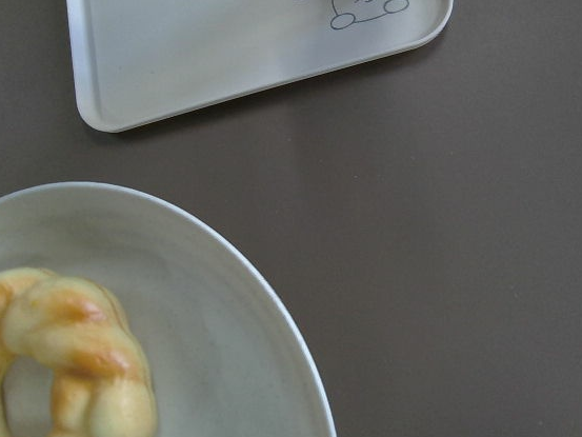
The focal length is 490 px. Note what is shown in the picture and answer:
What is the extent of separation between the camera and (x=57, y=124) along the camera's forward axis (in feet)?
1.379

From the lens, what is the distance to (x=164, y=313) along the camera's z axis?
0.191m

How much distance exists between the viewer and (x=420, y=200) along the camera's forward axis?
339mm

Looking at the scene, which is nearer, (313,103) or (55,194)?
(55,194)

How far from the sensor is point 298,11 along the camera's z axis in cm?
38.0

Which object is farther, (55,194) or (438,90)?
(438,90)

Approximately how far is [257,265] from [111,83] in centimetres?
20.3

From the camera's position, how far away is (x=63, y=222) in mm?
187

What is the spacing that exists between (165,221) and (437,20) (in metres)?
0.272

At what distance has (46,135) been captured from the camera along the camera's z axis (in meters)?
0.422

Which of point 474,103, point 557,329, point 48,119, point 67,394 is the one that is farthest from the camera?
point 48,119

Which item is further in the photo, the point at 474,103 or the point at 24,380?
the point at 474,103

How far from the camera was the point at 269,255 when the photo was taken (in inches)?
14.12

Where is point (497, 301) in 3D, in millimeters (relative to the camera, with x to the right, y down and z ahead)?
(135, 54, 318)

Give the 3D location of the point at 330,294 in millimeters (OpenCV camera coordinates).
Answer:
(28, 54, 344)

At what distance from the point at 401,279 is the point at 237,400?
0.181 metres

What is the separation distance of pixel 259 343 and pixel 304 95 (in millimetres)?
240

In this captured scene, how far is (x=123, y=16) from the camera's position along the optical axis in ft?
1.375

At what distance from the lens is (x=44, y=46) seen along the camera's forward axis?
43.7 cm

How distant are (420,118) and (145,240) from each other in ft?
0.768

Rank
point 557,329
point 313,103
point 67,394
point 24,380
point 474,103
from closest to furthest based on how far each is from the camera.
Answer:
point 67,394, point 24,380, point 557,329, point 474,103, point 313,103

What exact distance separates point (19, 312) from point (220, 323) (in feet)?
0.242

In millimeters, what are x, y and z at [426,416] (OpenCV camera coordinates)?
(89, 129, 318)
